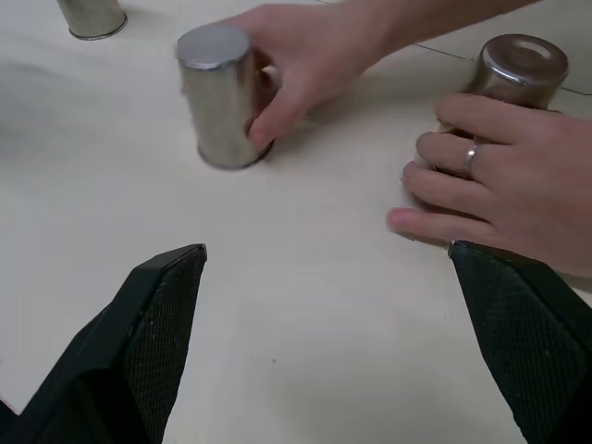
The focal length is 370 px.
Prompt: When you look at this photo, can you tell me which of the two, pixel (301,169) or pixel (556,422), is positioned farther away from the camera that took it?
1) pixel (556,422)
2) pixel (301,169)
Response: 2

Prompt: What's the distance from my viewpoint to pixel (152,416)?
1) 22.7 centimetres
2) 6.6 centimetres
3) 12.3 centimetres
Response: 2

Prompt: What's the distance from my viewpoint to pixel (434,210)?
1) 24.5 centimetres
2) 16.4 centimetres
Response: 1

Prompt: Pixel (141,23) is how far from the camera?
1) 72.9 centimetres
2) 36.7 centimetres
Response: 2

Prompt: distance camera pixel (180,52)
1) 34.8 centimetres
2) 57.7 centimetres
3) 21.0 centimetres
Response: 3

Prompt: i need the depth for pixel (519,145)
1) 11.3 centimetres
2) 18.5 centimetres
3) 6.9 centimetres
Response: 2

